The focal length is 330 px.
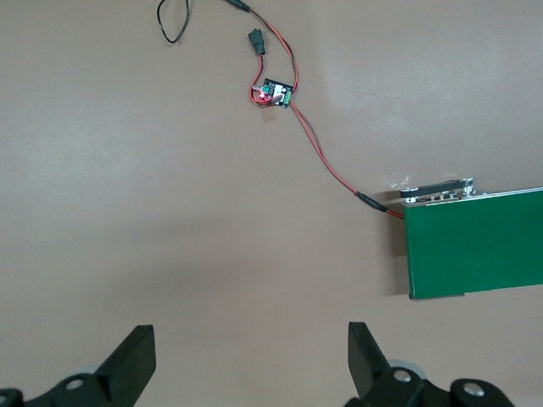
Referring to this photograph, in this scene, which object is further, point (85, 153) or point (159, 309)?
point (159, 309)

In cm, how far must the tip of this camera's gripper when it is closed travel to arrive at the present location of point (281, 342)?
49.1

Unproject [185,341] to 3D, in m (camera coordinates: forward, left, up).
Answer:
(0.624, 0.169, -0.256)

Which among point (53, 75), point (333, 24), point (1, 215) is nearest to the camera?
point (333, 24)

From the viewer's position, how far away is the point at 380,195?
563mm

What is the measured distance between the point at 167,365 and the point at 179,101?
495 millimetres

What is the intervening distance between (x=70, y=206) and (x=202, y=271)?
266 millimetres

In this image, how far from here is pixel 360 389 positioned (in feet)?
0.420

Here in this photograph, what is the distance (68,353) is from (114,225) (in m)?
0.281

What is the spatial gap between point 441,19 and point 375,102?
15.9 centimetres

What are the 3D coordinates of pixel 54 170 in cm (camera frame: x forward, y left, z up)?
(58.3, 39.2, 6.5)

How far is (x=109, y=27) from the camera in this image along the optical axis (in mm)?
538

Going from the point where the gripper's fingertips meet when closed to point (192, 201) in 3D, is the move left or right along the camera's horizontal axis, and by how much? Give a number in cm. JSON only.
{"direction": "left", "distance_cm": 13.4}

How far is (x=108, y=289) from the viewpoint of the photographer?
0.615 m

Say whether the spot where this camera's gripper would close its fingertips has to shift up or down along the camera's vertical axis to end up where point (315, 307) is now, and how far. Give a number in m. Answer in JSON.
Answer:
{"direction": "down", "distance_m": 0.121}

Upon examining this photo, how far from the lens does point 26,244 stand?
0.607 meters

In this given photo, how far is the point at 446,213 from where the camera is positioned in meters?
0.495

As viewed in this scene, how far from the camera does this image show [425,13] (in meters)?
0.513

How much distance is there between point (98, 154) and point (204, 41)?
10.53 inches

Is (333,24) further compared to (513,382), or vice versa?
(513,382)

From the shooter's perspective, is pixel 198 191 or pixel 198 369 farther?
pixel 198 369

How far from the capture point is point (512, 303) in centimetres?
58.2

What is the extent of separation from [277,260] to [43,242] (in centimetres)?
43.5

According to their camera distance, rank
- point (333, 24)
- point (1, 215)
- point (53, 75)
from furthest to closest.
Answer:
point (1, 215)
point (53, 75)
point (333, 24)

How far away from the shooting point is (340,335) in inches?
23.89

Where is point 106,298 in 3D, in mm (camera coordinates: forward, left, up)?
(617, 317, -172)

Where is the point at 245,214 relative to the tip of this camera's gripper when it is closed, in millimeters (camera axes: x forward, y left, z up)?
(415, 40, 50)
